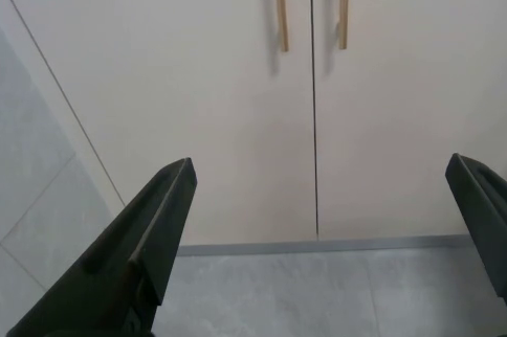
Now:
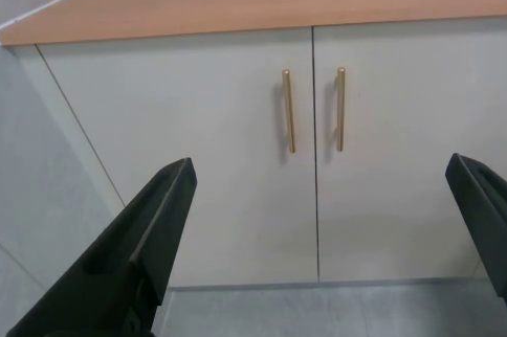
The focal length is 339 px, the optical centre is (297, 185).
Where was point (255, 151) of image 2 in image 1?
[240, 56]
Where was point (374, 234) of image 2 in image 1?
[383, 177]
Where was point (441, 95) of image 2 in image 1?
out of view
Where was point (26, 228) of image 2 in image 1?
out of view
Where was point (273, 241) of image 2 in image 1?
[265, 185]
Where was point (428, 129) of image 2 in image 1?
[451, 25]
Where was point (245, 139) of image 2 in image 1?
[228, 38]
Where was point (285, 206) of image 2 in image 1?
[278, 136]
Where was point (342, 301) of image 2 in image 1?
[344, 267]
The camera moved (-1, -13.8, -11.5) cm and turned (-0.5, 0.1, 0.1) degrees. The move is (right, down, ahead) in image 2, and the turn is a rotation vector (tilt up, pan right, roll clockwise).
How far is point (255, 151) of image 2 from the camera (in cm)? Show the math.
Same point in image 1: (240, 56)
Lens distortion: small
With the camera's turn undone = (240, 56) rotated by (0.5, -0.1, -0.1) degrees = (239, 53)
Parallax in y = 53 - 151 = -98 px
Pixels from centre = 53 - 185 = -132 px
Depth = (focal length × move down - pixels from centre × move ahead) / parallax = (339 × (-13.8) - (-132) × (-11.5)) / (-98) = (-4678.2 - 1518) / (-98) = -6196.2 / (-98) = 63.2 cm
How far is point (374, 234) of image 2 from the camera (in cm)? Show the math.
Same point in image 1: (383, 177)
Lens distortion: small
With the camera's turn undone = (383, 177) rotated by (0.5, -0.1, -0.1) degrees = (382, 174)
Parallax in y = 174 - 234 = -60 px
Pixels from centre = 174 - 185 = -11 px
Depth = (focal length × move down - pixels from centre × move ahead) / parallax = (339 × (-13.8) - (-11) × (-11.5)) / (-60) = (-4678.2 - 126.5) / (-60) = -4804.7 / (-60) = 80.1 cm
